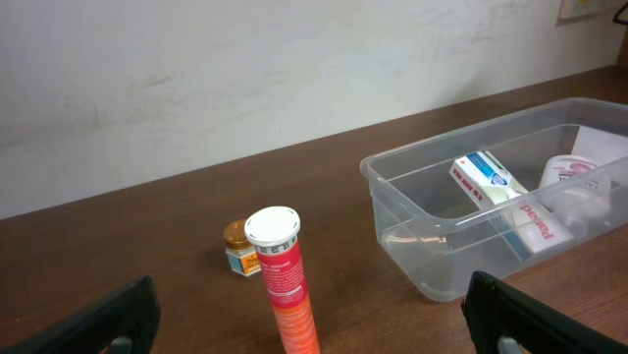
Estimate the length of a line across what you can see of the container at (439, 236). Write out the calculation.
Actual size ≈ 15.9 cm
Edge pixels: (486, 121), (531, 265)
Size in pixels = √((531 − 486)² + (265 − 121)²) = 151 px
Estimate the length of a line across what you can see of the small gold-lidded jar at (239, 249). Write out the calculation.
Actual size ≈ 6.0 cm
Edge pixels: (231, 223), (248, 276)
Size in pixels = √((248 − 231)² + (276 − 223)²) = 56 px
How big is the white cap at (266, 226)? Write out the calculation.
Actual size ≈ 3.3 cm
Edge pixels: (244, 226), (299, 226)
Size in pixels = 299 − 244 = 55 px
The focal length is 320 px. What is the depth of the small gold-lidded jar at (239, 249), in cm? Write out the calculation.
Depth = focal length × actual size ÷ size in pixels = 320 × 6.0 ÷ 56 = 34.3 cm
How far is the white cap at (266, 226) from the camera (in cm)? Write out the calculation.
Depth = focal length × actual size ÷ size in pixels = 320 × 3.3 ÷ 55 = 19.2 cm
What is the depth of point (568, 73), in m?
0.81
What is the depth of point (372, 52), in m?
0.62
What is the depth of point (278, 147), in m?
0.65
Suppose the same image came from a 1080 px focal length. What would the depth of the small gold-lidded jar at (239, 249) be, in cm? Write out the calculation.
Depth = focal length × actual size ÷ size in pixels = 1080 × 6.0 ÷ 56 = 115.7 cm
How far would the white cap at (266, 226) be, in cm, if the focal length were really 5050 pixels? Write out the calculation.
Depth = focal length × actual size ÷ size in pixels = 5050 × 3.3 ÷ 55 = 303.0 cm
